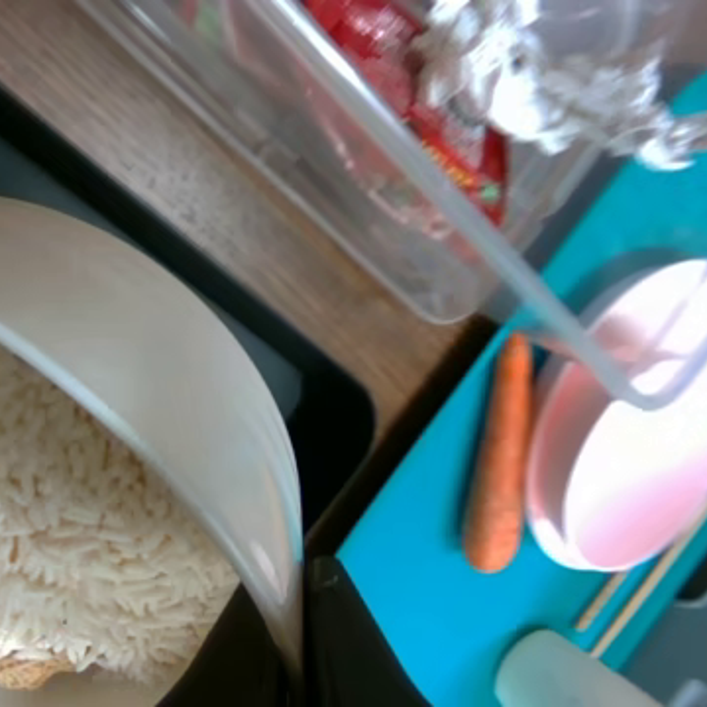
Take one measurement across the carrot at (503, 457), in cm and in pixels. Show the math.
Actual span ≈ 12.0 cm
Endpoints: (487, 572), (521, 335)
Span in the image = √((521 - 487)² + (572 - 335)²) = 239 px
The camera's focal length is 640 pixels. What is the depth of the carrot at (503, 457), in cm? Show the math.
Depth = focal length · actual span / span in the image = 640 · 12.0 / 239 = 32.1 cm
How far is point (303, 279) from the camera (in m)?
0.251
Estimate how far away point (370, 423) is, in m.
0.289
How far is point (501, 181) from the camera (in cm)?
23.1
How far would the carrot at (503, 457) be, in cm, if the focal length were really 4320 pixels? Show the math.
Depth = focal length · actual span / span in the image = 4320 · 12.0 / 239 = 216.9 cm
